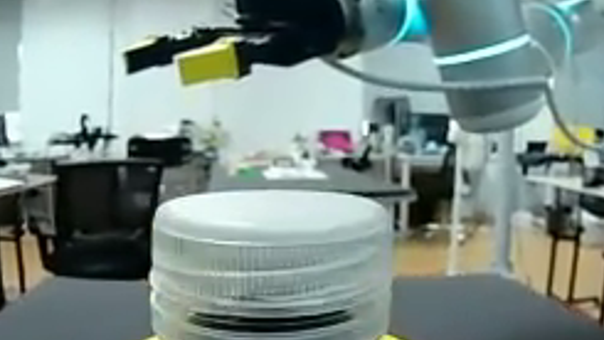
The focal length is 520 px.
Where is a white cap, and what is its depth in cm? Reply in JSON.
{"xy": [269, 279], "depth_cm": 8.2}
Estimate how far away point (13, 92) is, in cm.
344.1
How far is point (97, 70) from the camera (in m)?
3.49
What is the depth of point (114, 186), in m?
1.67
